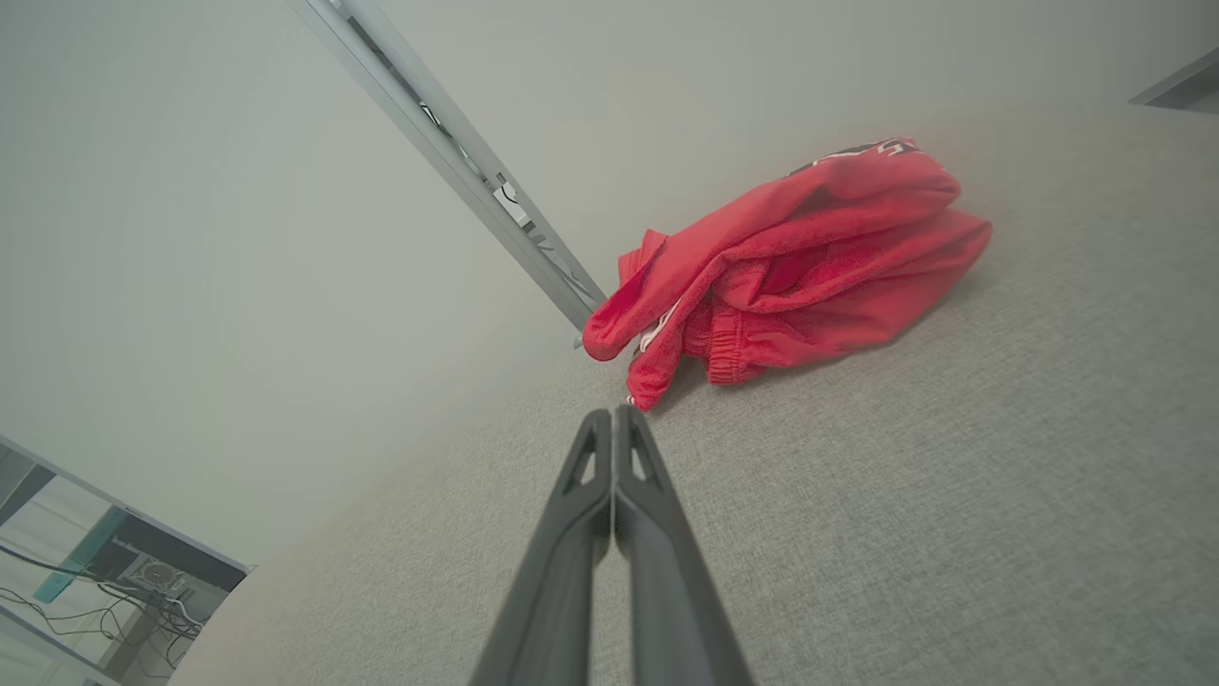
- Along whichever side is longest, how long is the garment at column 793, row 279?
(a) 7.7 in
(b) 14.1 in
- (a)
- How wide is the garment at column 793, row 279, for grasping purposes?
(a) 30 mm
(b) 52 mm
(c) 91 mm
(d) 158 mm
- (c)
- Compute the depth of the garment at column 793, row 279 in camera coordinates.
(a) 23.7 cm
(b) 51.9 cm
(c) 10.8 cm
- (a)
